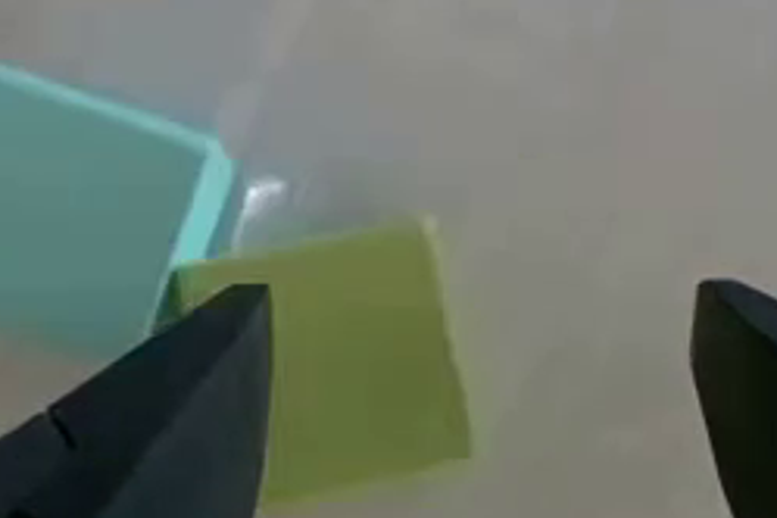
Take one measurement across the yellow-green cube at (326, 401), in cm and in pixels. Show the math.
Actual size ≈ 3.1 cm
Edge pixels: (294, 244), (345, 488)
Size in the image = √((345 − 294)² + (488 − 244)²) = 249 px
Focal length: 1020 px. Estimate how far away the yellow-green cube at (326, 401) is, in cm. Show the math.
Distance = focal length × actual size ÷ size in the image = 1020 × 3.1 ÷ 249 = 12.7 cm
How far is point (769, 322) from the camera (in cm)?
9.3
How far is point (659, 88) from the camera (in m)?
0.152
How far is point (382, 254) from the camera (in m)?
0.130
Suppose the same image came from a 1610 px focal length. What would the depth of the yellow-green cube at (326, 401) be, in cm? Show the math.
Distance = focal length × actual size ÷ size in the image = 1610 × 3.1 ÷ 249 = 20.0 cm
